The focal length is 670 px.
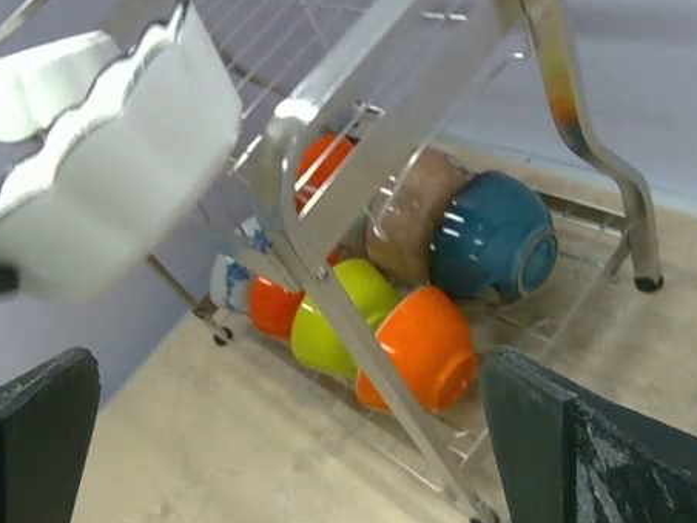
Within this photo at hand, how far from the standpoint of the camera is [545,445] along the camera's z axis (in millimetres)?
115

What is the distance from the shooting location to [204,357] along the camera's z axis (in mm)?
795

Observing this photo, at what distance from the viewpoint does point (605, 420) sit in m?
0.101

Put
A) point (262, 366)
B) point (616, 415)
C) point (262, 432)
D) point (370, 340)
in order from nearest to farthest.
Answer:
point (616, 415), point (370, 340), point (262, 432), point (262, 366)

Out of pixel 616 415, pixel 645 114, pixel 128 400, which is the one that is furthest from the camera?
pixel 128 400

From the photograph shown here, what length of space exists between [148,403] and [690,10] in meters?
0.668

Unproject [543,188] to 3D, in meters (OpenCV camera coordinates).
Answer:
(0.207, -0.077, 0.740)

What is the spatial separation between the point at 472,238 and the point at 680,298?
20.2 cm

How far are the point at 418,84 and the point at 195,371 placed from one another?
0.552 metres

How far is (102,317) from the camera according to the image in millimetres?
819

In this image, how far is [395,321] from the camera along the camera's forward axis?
1.720 ft

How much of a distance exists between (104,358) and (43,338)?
89 millimetres

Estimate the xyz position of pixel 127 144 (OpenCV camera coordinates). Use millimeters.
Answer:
(-71, -38, 212)

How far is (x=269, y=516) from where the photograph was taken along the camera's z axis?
0.632 meters

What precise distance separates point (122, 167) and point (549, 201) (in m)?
0.518

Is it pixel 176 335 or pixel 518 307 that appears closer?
pixel 518 307

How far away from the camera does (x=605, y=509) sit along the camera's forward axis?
0.093 meters

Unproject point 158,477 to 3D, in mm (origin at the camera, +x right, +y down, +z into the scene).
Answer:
(-210, 238, 713)

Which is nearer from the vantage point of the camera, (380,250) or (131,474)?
(380,250)

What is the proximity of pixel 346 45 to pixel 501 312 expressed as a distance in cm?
38.5

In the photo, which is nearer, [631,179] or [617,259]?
[631,179]

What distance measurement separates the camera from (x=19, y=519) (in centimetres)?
10.2

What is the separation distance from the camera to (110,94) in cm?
21.1
